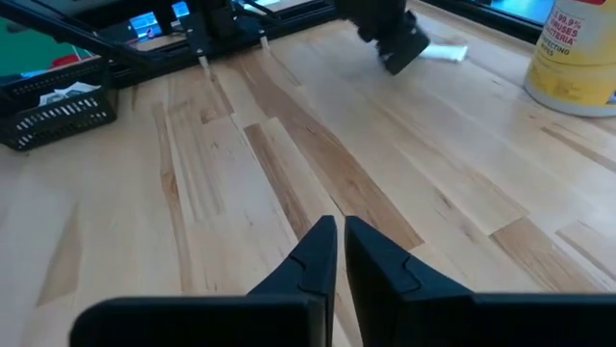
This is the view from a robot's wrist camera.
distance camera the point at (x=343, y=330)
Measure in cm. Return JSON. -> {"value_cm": 20.9}
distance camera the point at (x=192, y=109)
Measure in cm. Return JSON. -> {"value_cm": 42.7}
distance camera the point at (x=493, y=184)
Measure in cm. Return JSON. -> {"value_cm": 27.5}
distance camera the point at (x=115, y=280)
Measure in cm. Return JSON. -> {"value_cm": 25.9}
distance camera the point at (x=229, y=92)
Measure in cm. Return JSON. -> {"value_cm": 44.5}
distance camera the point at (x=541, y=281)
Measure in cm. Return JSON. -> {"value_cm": 21.3}
